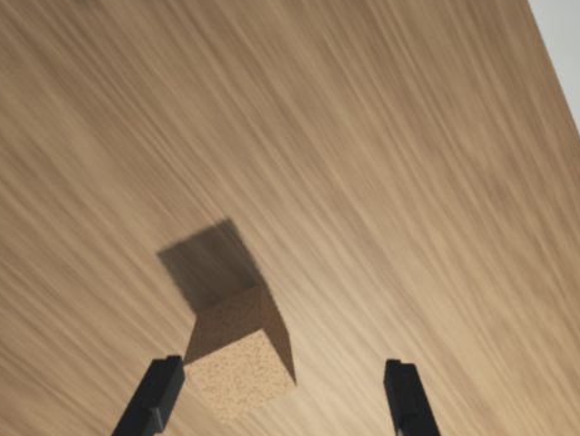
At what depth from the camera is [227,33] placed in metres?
0.284

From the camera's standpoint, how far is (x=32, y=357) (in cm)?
34.0

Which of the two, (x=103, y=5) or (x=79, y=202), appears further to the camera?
(x=79, y=202)

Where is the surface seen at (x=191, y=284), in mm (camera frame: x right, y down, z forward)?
(-95, 65, 336)

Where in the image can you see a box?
[240,354]

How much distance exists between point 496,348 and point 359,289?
0.622 ft

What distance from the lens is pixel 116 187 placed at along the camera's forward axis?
0.307 metres

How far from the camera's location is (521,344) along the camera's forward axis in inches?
15.44

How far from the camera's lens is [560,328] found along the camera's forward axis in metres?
0.391

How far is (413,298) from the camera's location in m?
0.363

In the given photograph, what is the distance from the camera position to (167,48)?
0.283m

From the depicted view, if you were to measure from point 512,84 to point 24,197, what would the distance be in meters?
0.445

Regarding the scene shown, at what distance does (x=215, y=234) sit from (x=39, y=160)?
0.508 feet

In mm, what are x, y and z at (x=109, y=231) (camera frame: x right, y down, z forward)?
(-162, 13, 316)

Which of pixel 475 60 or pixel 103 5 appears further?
pixel 475 60

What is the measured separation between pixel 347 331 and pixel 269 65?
27.1cm

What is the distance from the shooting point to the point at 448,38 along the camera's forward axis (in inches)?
11.80

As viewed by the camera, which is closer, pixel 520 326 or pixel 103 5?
pixel 103 5
